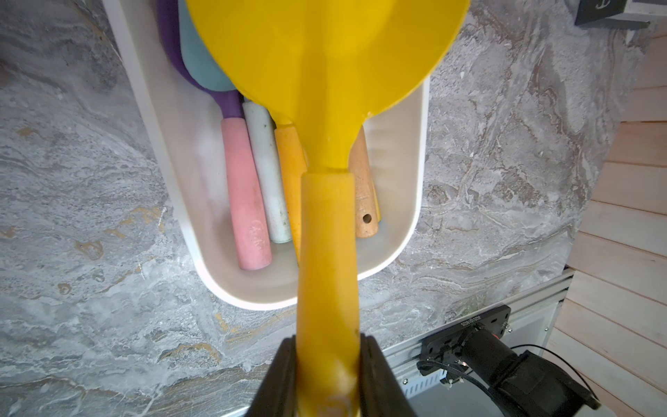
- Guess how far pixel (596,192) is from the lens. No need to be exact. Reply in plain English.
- Relative to the camera, pixel (596,192) sits at a depth of 18 in.
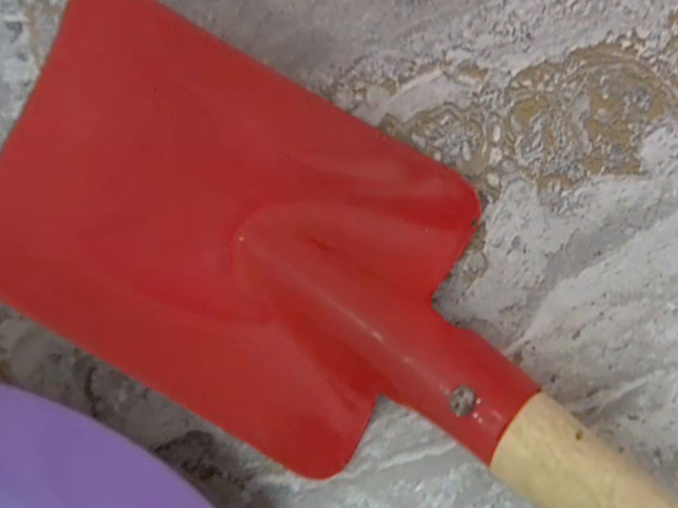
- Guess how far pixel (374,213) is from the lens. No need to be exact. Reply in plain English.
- Relative to the camera, pixel (374,213) sits at a depth of 6 in.
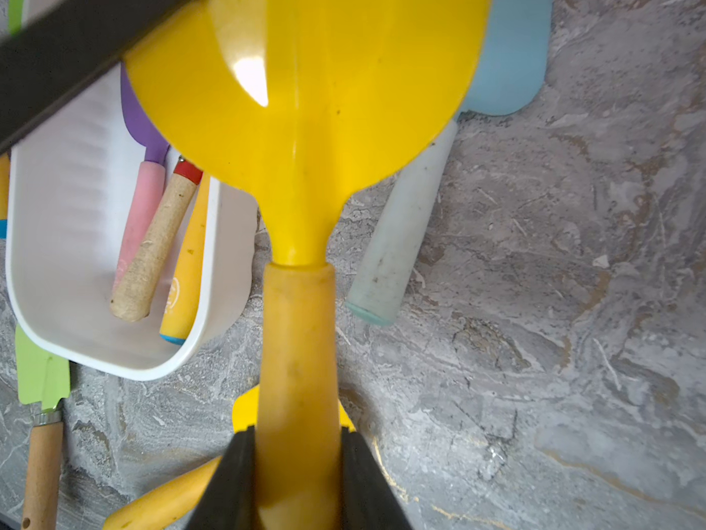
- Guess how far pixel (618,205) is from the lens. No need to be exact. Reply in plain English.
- Relative to the camera, pixel (618,205) sits at a depth of 7 in.
